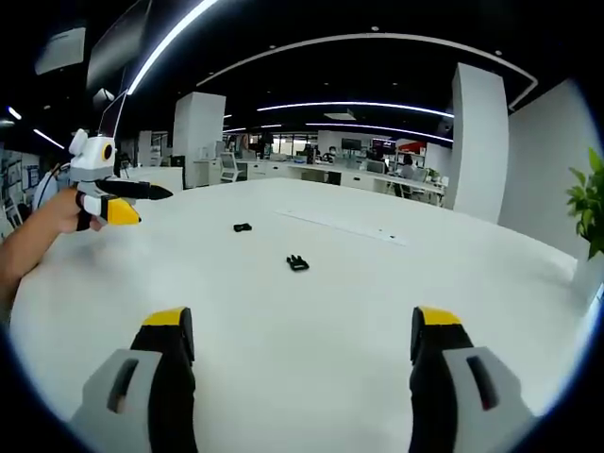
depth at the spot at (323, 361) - 4.4 in
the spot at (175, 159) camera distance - 158.7 in
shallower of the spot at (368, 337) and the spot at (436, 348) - The spot at (436, 348)
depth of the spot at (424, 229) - 15.6 in
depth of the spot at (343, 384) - 3.7 in
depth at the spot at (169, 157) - 160.9 in
